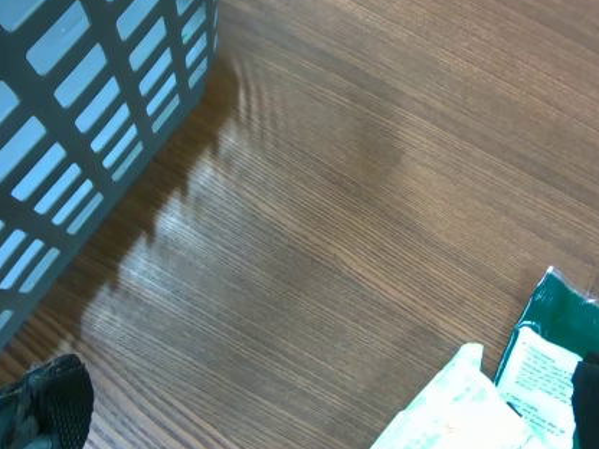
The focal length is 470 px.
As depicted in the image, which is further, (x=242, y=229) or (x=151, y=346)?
(x=242, y=229)

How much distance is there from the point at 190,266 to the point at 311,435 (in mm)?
129

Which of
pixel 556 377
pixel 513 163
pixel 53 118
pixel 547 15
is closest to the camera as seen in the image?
pixel 53 118

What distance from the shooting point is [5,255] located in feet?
0.713

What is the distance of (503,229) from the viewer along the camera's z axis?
12.90 inches

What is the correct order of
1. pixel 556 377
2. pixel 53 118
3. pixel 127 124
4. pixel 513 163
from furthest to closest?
pixel 513 163 → pixel 556 377 → pixel 127 124 → pixel 53 118

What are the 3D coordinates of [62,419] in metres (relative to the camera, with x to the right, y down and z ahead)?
(-0.042, 0.035, 0.088)

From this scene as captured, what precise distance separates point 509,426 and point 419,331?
0.077 metres

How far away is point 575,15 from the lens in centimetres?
39.0

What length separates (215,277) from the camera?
1.012 feet

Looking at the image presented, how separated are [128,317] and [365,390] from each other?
0.154m

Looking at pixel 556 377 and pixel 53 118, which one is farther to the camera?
pixel 556 377

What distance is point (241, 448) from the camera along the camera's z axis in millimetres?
280

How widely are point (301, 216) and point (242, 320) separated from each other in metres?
0.079

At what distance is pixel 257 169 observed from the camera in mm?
331

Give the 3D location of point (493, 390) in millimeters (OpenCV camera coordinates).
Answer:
(119, 102, 278)

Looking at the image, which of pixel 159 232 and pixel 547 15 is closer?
pixel 159 232

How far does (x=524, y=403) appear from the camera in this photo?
0.289 metres

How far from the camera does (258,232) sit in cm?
31.8

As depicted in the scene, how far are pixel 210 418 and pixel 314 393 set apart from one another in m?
0.063

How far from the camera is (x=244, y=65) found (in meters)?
0.356

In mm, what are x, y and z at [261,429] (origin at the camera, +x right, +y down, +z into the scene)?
(-22, 123, 283)

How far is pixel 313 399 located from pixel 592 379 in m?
0.225
